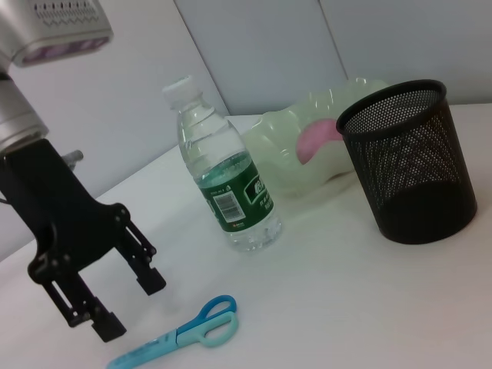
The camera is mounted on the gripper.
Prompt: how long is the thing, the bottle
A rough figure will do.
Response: 18 cm.

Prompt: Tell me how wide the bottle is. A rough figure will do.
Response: 6 cm.

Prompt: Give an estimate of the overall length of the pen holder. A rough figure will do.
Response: 13 cm.

